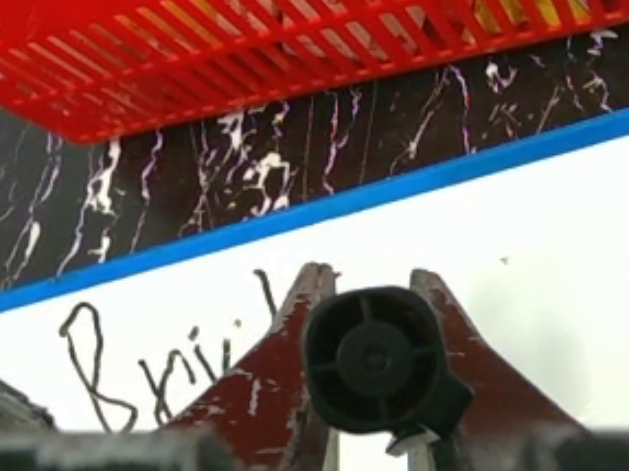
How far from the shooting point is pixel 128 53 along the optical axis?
1.491 feet

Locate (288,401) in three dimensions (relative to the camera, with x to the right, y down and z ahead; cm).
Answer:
(-0.3, 1.7, 9.2)

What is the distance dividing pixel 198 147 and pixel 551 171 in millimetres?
346

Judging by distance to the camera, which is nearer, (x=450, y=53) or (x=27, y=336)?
(x=27, y=336)

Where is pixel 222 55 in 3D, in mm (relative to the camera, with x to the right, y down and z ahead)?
(-47, -92, 442)

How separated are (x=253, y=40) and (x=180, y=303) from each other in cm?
21.3

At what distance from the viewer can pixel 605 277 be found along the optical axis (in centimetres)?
20.0

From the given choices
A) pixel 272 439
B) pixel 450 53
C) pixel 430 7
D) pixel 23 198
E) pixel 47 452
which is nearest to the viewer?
pixel 47 452

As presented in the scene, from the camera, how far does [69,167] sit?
582 millimetres

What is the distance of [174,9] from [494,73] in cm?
16.0

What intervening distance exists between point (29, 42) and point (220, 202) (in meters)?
0.13

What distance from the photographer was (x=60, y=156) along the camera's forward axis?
59.4cm

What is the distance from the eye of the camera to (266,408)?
9.0 cm

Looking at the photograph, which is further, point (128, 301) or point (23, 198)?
point (23, 198)

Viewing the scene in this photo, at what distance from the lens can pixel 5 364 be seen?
27.5 centimetres

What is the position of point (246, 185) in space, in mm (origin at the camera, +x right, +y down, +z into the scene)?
(-37, -28, 483)

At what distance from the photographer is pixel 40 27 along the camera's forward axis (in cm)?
43.9

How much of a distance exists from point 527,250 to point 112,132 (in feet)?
1.27

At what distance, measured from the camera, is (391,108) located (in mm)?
450

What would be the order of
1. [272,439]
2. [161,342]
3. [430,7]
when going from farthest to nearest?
[430,7], [161,342], [272,439]

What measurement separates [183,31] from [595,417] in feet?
0.97

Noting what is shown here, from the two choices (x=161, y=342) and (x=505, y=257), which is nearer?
(x=505, y=257)

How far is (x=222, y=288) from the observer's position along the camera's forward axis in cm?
24.1
